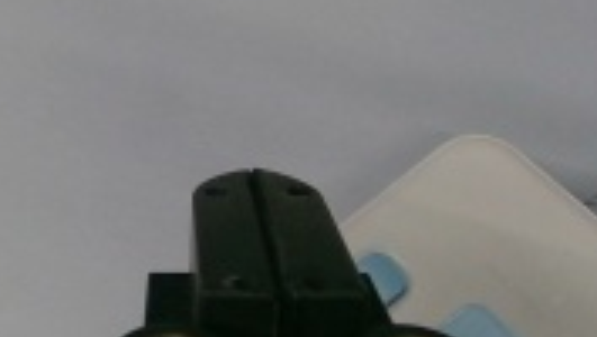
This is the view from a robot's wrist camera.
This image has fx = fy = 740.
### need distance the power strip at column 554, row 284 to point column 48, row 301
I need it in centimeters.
12.4 centimeters.

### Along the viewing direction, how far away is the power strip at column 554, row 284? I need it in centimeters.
16.2 centimeters.

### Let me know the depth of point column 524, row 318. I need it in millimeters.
159 millimeters.

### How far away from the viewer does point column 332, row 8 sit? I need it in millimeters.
226 millimeters.

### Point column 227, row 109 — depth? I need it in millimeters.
213 millimeters.

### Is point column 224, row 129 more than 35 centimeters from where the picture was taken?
No.

